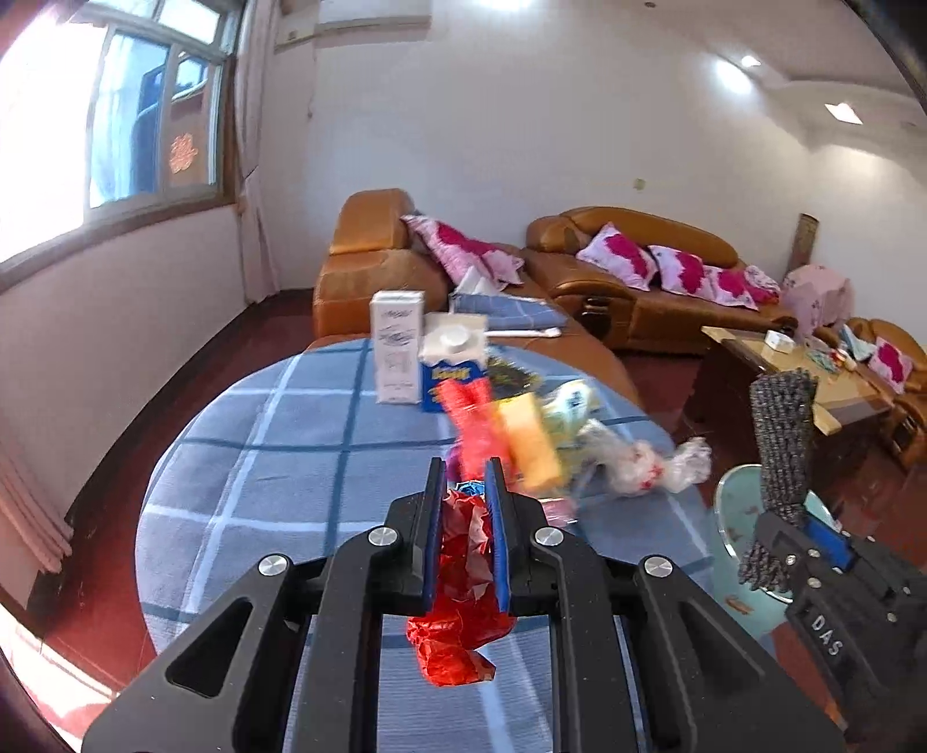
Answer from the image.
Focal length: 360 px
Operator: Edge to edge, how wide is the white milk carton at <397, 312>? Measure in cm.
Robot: My estimate is 5.3 cm.
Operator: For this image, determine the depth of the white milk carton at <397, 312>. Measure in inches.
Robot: The depth is 14.8 in.
